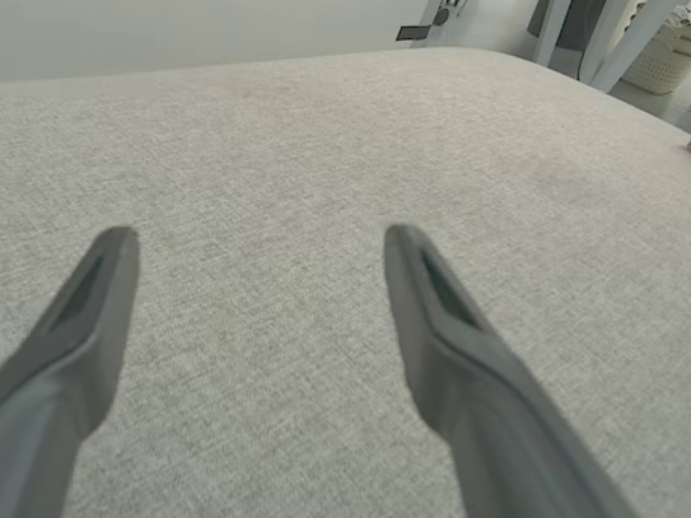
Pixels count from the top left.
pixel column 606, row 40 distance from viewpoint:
45.7 inches
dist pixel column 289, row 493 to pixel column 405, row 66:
14.9 inches
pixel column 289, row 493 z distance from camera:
5.6 inches
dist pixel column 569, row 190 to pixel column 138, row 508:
10.7 inches
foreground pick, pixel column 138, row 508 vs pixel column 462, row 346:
pixel column 462, row 346
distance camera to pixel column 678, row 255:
12.3 inches
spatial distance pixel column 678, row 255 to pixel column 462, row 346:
10.5 inches
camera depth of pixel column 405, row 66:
18.2 inches
